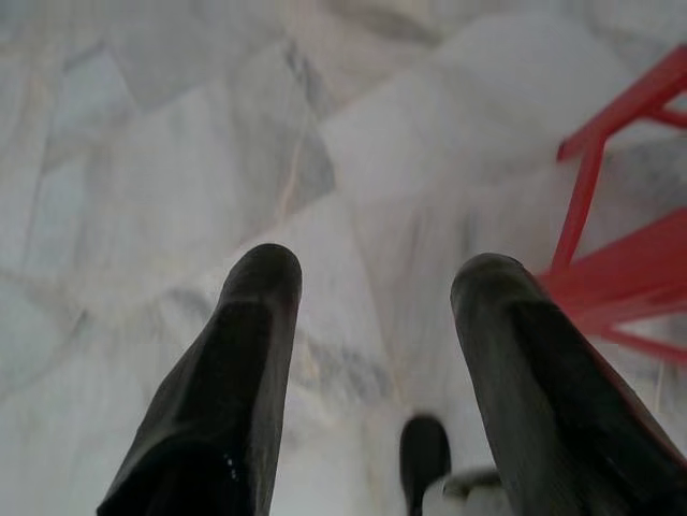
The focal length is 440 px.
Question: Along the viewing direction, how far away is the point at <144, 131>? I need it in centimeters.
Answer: 83.7 cm

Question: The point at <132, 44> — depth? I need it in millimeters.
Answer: 881 mm

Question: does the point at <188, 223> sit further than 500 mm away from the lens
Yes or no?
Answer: yes

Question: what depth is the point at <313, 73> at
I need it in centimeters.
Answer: 83.2 cm

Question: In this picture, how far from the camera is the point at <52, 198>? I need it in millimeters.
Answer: 829 mm

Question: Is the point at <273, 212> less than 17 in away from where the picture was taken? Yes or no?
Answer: no

